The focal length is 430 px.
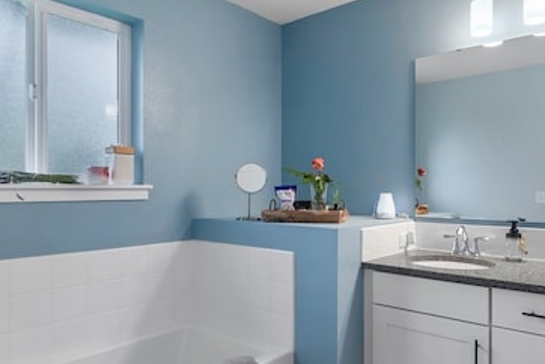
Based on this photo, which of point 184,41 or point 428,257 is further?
point 184,41

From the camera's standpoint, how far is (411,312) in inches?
67.6

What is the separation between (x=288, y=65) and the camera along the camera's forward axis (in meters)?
3.03

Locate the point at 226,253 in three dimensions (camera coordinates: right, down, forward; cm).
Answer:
(-23, 38, 228)

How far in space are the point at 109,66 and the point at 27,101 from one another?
451mm

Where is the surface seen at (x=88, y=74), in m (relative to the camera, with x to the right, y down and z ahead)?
(-0.91, -0.54, 2.34)

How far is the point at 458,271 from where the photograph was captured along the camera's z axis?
1.63 m

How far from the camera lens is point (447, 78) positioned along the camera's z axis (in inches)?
87.3

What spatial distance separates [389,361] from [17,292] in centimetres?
161

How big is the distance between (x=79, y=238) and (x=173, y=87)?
94 centimetres

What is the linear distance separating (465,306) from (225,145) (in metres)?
1.71

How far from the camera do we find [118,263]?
2232 mm

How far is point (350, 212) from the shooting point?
2660 mm

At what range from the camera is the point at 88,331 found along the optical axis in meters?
2.10

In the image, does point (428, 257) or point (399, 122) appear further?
point (399, 122)

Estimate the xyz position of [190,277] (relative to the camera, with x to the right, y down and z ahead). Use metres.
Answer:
(-0.46, 0.56, 2.51)

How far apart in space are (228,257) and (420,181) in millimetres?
1123

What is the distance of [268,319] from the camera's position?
204 cm

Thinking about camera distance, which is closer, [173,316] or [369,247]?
[369,247]

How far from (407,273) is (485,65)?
1.16m

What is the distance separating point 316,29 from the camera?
112 inches
